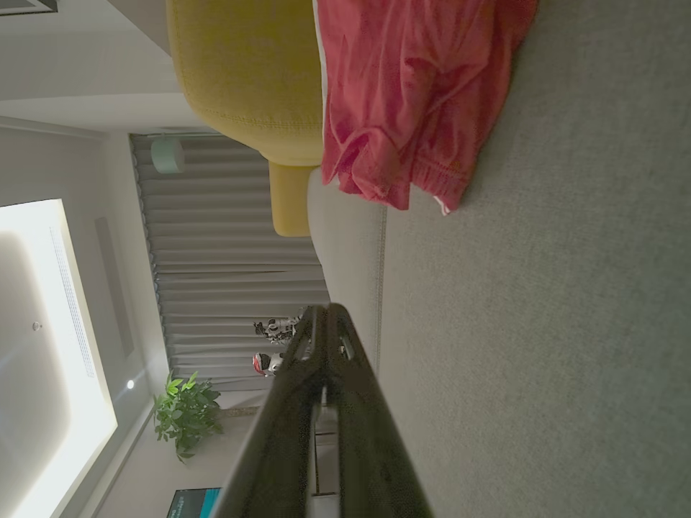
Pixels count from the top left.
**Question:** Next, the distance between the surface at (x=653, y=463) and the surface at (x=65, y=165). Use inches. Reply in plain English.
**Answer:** In the real scene, the surface at (x=653, y=463) and the surface at (x=65, y=165) are separated by 145.4 in, point to point.

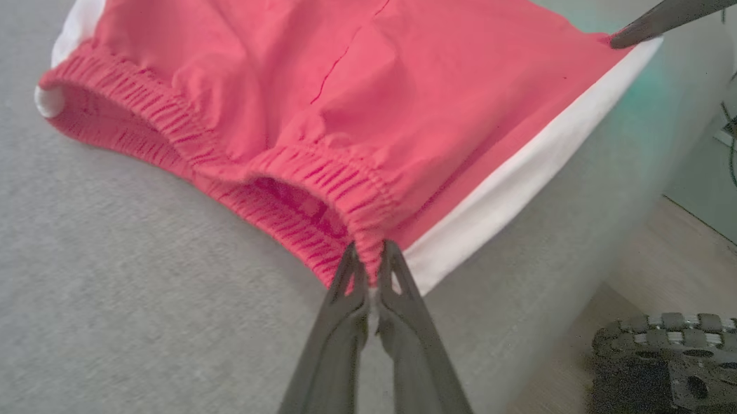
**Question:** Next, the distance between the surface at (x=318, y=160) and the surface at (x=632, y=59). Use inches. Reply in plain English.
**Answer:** In the real scene, the surface at (x=318, y=160) and the surface at (x=632, y=59) are separated by 9.4 in, point to point.

